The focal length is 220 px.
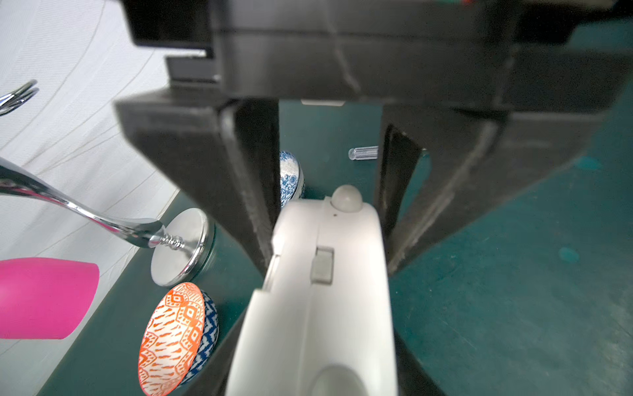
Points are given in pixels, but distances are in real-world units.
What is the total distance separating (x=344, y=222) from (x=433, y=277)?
7.20 inches

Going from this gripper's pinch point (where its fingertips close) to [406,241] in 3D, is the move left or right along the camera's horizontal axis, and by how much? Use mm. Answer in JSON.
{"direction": "right", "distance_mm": 32}

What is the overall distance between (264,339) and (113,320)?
578 mm

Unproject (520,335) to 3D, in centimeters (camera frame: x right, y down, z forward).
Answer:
(16.1, 10.4, 17.2)

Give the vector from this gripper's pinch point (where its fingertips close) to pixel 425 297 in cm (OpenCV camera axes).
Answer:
(10.8, 4.4, 11.7)

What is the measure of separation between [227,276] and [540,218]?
1.252 ft

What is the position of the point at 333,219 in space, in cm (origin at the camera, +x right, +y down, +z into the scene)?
(0.8, 1.0, 8.5)

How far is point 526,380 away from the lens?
0.16 meters

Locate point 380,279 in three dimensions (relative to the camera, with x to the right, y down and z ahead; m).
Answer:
(0.021, 0.026, 0.070)

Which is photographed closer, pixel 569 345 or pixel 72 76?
pixel 569 345

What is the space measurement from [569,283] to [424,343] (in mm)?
120

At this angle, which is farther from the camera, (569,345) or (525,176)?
(569,345)

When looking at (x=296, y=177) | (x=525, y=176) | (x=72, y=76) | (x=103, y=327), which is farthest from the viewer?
(x=103, y=327)

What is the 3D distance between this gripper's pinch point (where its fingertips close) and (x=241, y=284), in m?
0.27

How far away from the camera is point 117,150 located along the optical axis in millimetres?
473

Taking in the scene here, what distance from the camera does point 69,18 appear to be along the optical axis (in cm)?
38.9

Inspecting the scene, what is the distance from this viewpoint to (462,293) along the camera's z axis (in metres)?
0.20

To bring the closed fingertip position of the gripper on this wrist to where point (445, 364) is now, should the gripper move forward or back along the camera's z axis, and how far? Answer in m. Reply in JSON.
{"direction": "forward", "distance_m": 0.090}

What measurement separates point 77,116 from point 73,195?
14.7 centimetres

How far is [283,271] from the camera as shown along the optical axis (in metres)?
0.07

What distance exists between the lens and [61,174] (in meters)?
0.43

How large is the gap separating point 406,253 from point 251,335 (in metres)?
0.06

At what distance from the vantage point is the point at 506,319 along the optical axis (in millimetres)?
180

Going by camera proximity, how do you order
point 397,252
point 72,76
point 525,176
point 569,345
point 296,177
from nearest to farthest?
point 525,176
point 397,252
point 569,345
point 296,177
point 72,76

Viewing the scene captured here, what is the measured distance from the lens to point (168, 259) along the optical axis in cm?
40.1

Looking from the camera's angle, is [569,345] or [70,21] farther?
[70,21]

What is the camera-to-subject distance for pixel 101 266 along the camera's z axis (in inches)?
19.20
